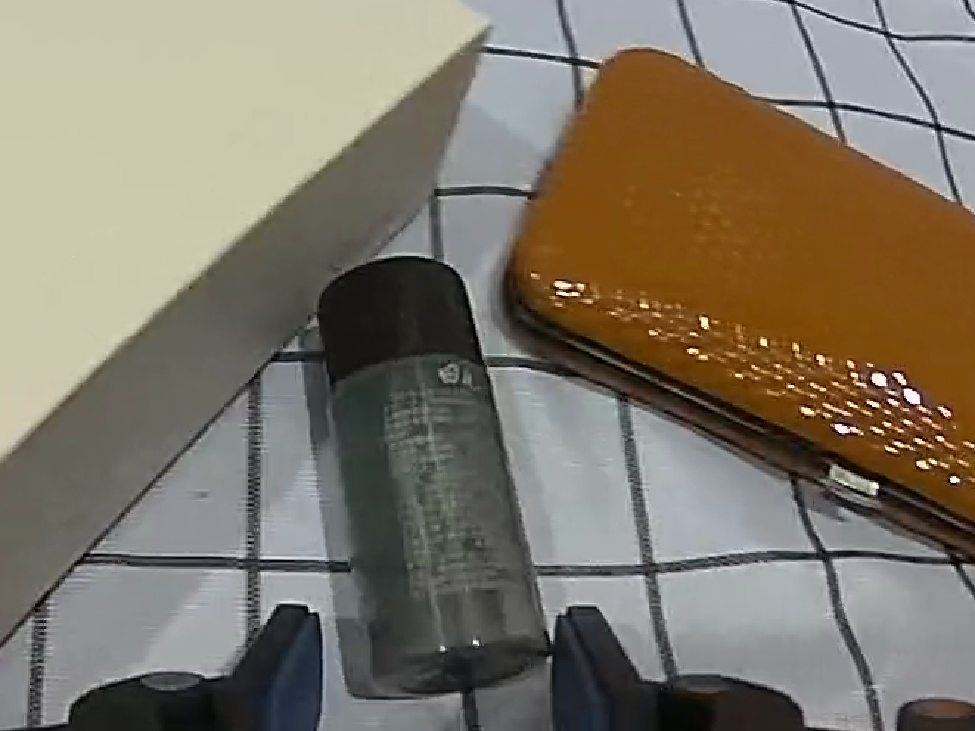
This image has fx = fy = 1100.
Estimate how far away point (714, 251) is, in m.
0.21
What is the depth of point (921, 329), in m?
0.21
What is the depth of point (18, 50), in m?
0.15
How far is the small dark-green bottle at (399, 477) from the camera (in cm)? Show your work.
True size ≈ 2.7 cm
Opposite edges: (340, 487), (508, 460)
Size in the image = √((508 − 340)² + (487 − 460)²) = 170 px
Distance from the camera = focal length × true size ÷ size in the image = 1100 × 2.7 ÷ 170 = 17.5 cm
